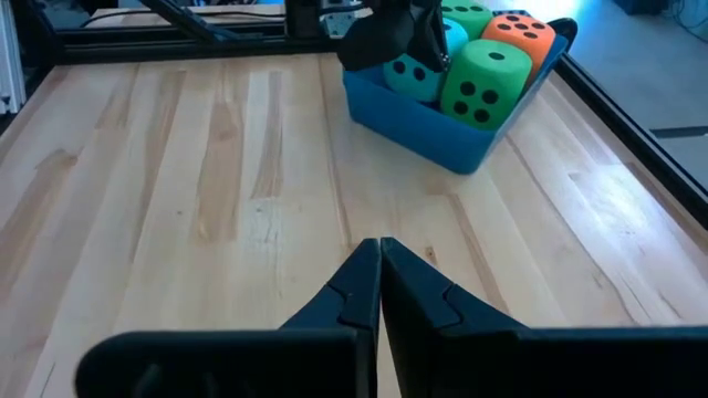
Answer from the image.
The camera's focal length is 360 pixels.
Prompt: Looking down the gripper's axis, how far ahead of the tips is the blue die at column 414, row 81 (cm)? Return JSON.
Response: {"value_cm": 36.6}

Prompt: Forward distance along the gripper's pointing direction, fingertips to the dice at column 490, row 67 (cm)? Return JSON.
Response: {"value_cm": 30.4}

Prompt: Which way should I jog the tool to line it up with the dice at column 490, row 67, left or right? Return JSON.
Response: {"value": "right"}

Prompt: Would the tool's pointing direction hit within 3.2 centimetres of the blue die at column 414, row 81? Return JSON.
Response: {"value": false}

